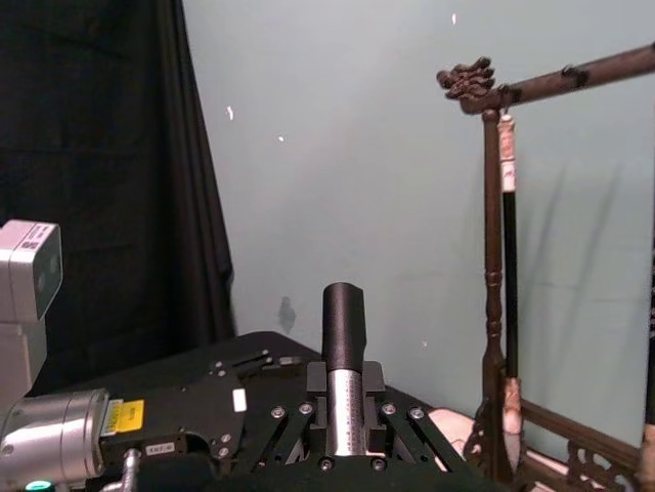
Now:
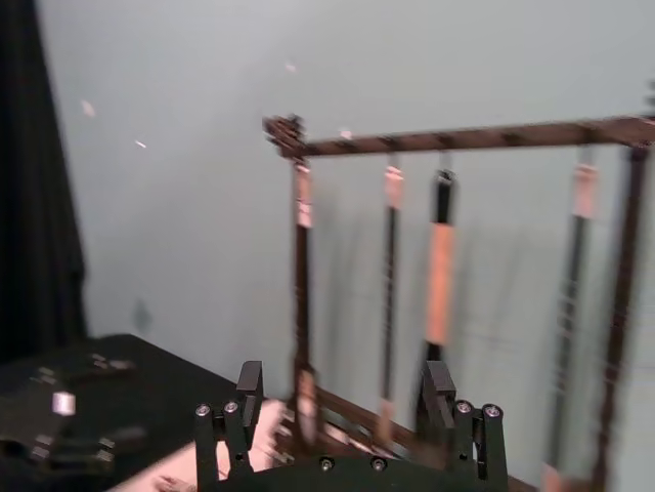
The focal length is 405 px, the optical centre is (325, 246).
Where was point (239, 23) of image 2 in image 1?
out of view
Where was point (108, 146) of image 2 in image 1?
[249, 146]
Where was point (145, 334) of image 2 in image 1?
[290, 332]
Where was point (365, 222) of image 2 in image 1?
[569, 191]
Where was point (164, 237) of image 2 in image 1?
[307, 231]
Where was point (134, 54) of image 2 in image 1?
[271, 49]
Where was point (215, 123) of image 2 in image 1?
[361, 102]
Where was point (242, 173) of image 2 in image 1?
[394, 153]
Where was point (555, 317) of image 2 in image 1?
out of view
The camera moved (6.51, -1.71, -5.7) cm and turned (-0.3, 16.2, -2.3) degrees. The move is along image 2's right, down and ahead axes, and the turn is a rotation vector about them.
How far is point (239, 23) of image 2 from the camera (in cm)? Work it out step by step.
Match in image 1: out of view, so can't triangulate
Depth by eye: about 53.8 cm
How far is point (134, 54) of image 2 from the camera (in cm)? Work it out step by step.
Match in image 1: (271, 49)
Lens distortion: small
With the camera's turn undone = (271, 49) rotated by (0.3, -16.2, 2.3) degrees = (155, 26)
Disparity in y = 26 - 54 = -28 px
Pixels from centre = 26 - 246 = -220 px
Depth = (focal length * move down - pixels from centre * move ahead) / disparity = (405 * (-1.71) - (-220) * (-5.7)) / (-28) = (-692.55 - 1254) / (-28) = -1946.55 / (-28) = 69.5 cm
